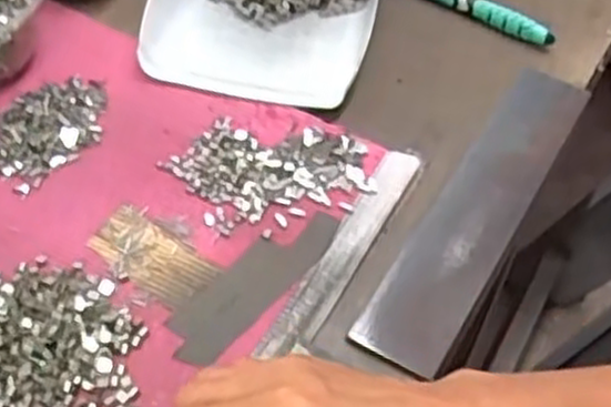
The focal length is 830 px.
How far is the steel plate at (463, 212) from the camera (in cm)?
50.1
